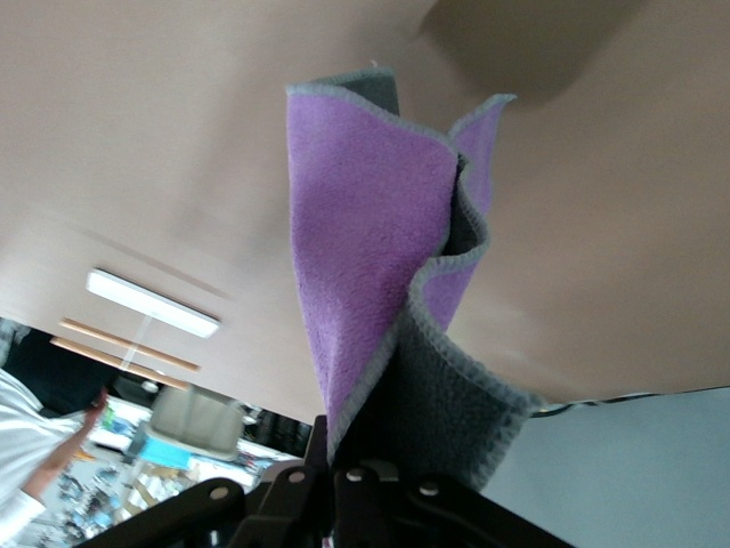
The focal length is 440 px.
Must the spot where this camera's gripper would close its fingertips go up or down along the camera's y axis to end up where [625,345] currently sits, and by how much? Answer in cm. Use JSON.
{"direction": "down", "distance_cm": 3.8}

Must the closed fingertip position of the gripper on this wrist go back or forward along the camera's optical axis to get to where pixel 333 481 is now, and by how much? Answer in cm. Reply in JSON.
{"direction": "back", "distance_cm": 4.7}

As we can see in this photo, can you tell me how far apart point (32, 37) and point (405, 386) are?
17.85 inches

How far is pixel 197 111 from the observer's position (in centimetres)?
41.2

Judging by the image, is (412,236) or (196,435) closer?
(412,236)

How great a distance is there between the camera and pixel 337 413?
13.3 cm

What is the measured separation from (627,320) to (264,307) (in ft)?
1.807

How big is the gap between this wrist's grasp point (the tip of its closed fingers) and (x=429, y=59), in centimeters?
27.8

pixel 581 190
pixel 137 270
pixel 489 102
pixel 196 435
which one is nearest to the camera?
pixel 489 102

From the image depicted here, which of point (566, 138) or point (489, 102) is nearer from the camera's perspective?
point (489, 102)

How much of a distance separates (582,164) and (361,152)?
28.6 centimetres

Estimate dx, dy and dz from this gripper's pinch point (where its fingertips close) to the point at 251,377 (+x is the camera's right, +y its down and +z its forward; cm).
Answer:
(-29.4, 20.6, 99.3)

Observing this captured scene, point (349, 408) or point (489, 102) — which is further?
point (489, 102)

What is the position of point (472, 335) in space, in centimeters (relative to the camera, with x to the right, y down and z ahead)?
(16.3, 9.2, 68.4)

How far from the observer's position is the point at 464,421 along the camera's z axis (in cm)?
11.3

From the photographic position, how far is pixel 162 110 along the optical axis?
1.371 ft

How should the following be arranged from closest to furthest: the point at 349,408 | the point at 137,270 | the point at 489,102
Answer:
the point at 349,408, the point at 489,102, the point at 137,270

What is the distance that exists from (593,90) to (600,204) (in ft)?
0.406

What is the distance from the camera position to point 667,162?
0.353 metres

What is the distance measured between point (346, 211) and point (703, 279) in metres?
0.480

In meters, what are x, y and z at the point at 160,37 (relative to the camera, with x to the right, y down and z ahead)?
(-0.167, -0.192, 0.351)

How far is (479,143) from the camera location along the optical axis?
0.745 ft

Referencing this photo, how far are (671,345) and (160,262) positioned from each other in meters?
0.753

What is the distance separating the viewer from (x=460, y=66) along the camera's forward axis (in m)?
0.323

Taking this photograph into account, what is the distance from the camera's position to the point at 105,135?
0.464 metres

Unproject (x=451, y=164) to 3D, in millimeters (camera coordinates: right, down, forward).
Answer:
(30, -40, 159)

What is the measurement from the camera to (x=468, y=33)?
30.1 centimetres
